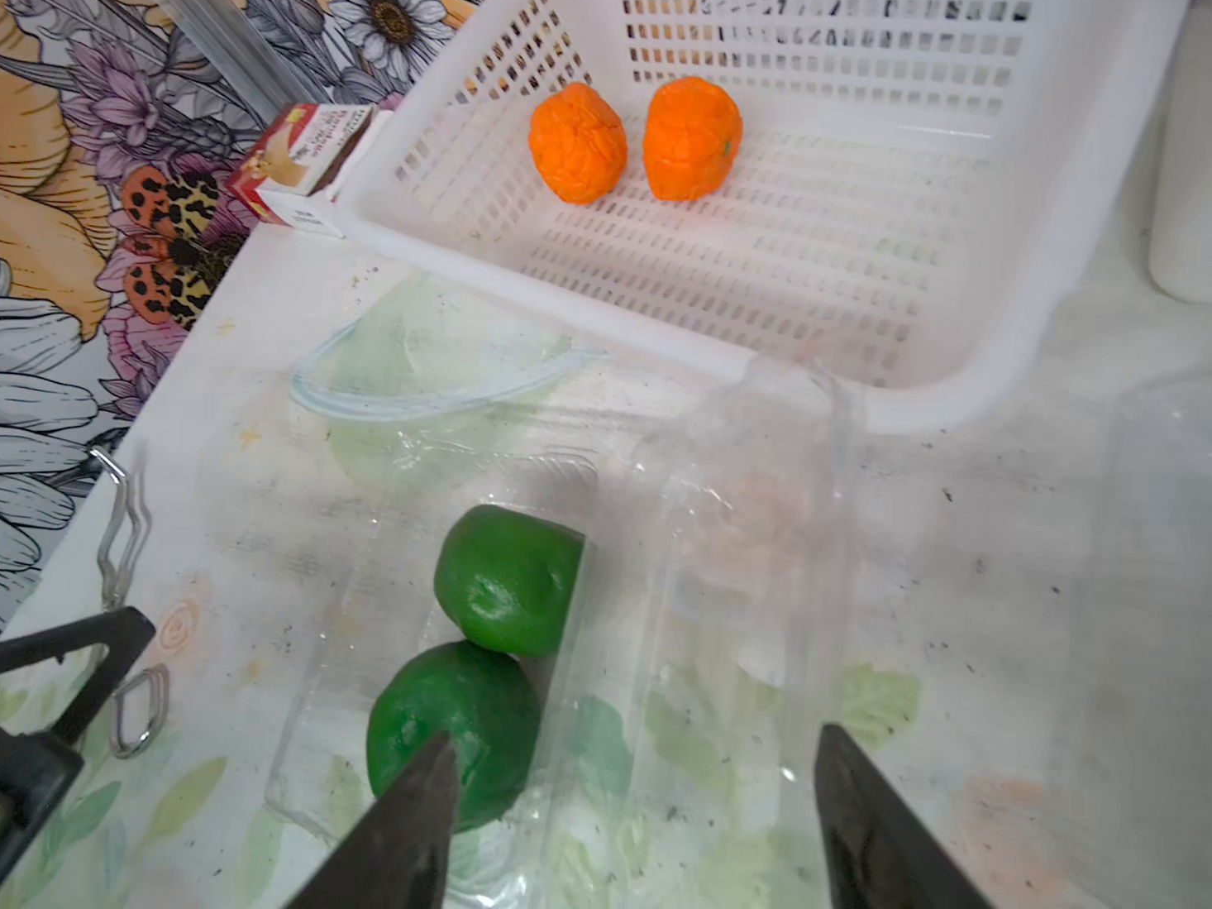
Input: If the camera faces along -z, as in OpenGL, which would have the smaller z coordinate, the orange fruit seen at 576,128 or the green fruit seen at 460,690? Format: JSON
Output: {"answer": "the orange fruit"}
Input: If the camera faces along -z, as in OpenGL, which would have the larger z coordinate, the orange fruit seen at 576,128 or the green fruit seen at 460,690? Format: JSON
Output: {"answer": "the green fruit"}
